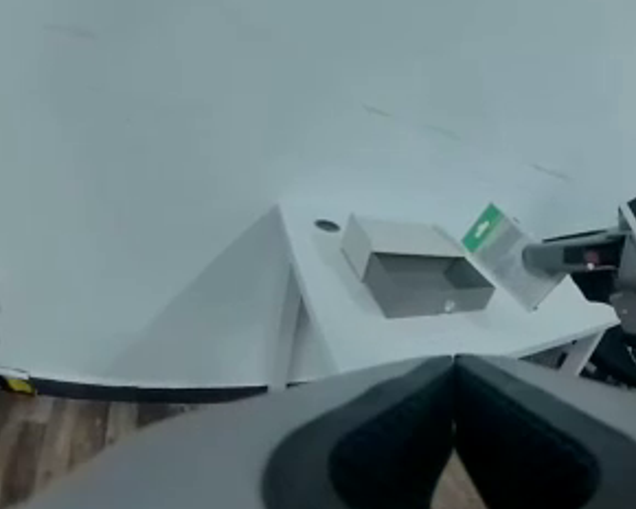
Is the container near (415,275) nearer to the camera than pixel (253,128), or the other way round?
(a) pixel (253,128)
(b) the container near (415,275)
(b) the container near (415,275)
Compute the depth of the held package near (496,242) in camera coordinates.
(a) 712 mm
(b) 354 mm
(b) 354 mm
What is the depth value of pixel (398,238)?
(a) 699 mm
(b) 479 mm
(a) 699 mm
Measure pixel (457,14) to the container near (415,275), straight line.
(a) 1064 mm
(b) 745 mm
(b) 745 mm
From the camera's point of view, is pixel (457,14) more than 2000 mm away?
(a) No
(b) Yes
(a) No
